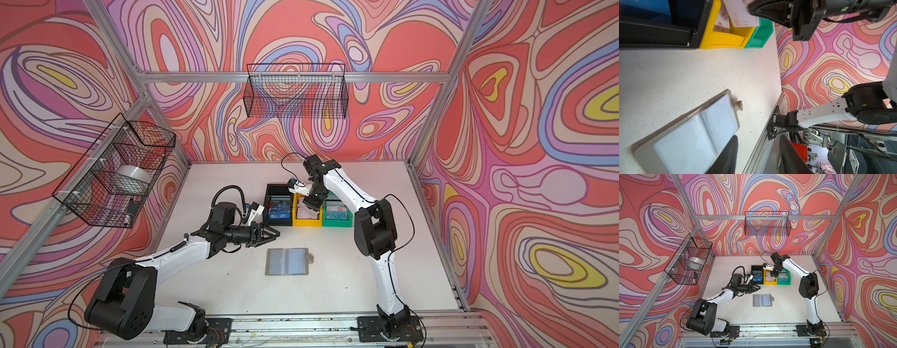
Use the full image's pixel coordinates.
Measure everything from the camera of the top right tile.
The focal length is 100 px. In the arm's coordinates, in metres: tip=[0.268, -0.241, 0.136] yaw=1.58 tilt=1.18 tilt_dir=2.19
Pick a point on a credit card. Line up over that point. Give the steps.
Credit card: at (743, 16)
Where the gripper would land: (686, 125)
Error right in the picture ≈ 0.051 m
Error up in the picture ≈ 0.179 m
Picture right, in the arm's axes = (cos(yaw), sin(yaw)) = (cos(1.58), sin(1.58)) = (-0.009, 1.000)
Picture up, in the arm's axes = (-sin(yaw), cos(yaw)) = (-1.000, -0.009)
Move = error right × picture right + error up × picture up = 0.051 × (-0.009, 1.000) + 0.179 × (-1.000, -0.009) = (-0.179, 0.049) m
Target = tip + move = (0.268, -0.241) + (-0.179, 0.049) = (0.089, -0.192) m
Distance to move = √((-0.179)² + 0.049²) = 0.186 m
Lined up already (within 0.02 m)? 0.186 ≥ 0.02, so no
